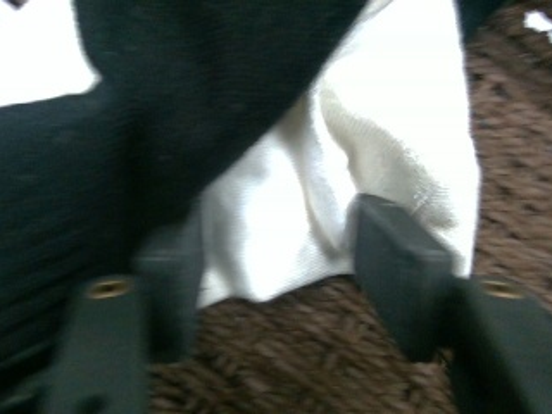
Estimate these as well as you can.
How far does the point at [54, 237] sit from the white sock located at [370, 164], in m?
0.076 m
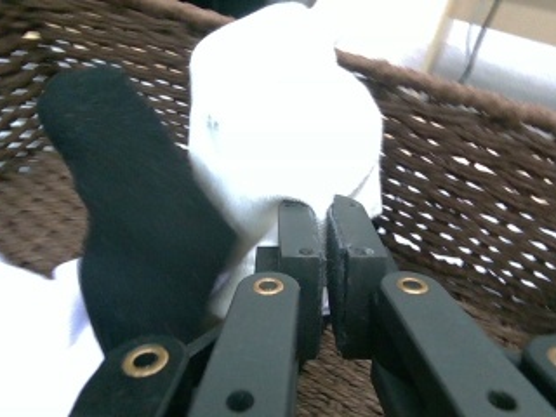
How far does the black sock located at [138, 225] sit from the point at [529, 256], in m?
0.199 m
